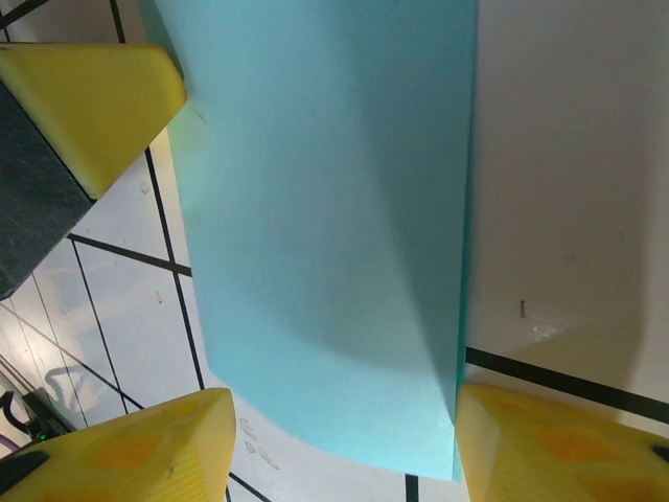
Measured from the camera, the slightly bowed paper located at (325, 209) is 10.0 cm away.
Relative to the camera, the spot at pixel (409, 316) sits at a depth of 9.5 cm.
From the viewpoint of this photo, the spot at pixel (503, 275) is 7.8 cm away.
